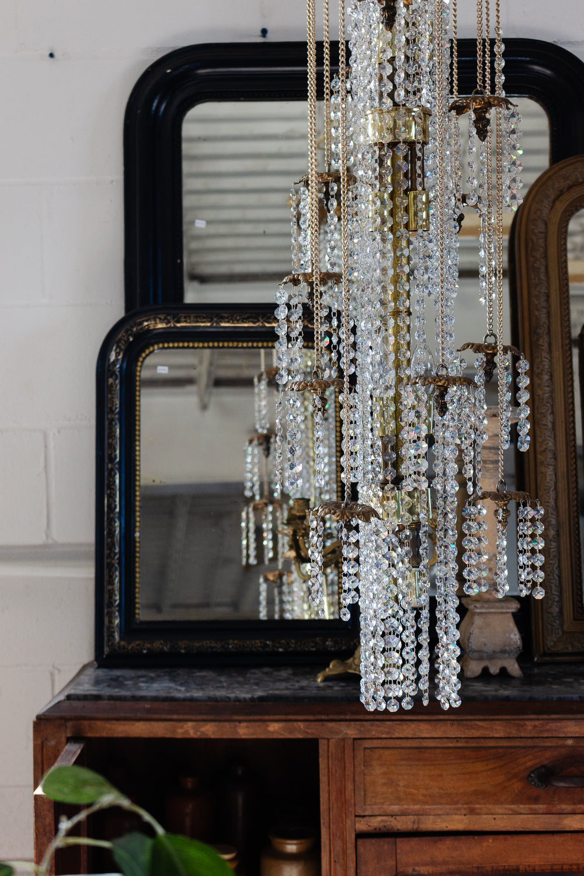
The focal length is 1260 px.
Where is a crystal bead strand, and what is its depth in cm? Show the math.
Pixel: (480, 416)
Edges: (479, 493), (480, 353)
Apparent size = sqrt((480 - 479)**2 + (493 - 353)**2) = 140 px
Actual size ~ 20.5 cm
Distance from the camera = focal length * actual size / apparent size = 1260 * 20.5 / 140 = 184.5 cm
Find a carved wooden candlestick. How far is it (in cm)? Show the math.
Pixel: (484, 607)
Edges: (492, 407), (492, 673)
Apparent size = 673 - 407 = 266 px
Actual size ~ 42.5 cm
Distance from the camera = focal length * actual size / apparent size = 1260 * 42.5 / 266 = 201.3 cm
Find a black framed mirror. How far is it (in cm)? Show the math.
Pixel: (196, 497)
Edges: (170, 308), (220, 660)
Apparent size = sqrt((220 - 170)**2 + (660 - 308)**2) = 356 px
Actual size ~ 60.9 cm
Distance from the camera = focal length * actual size / apparent size = 1260 * 60.9 / 356 = 215.5 cm
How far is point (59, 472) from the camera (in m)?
2.31
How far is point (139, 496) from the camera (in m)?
2.15
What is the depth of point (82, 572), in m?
2.31
